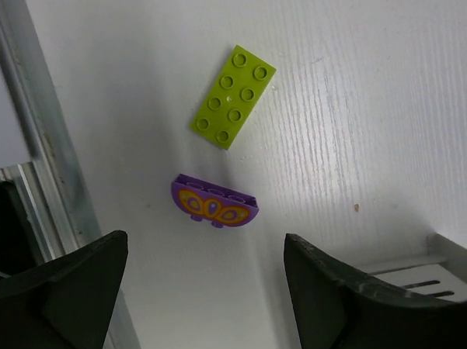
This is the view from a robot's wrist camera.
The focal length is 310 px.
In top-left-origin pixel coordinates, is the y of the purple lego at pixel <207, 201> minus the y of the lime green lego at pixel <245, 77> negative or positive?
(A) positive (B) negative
A

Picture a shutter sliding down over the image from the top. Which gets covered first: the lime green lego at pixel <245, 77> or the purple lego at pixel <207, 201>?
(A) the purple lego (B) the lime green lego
B

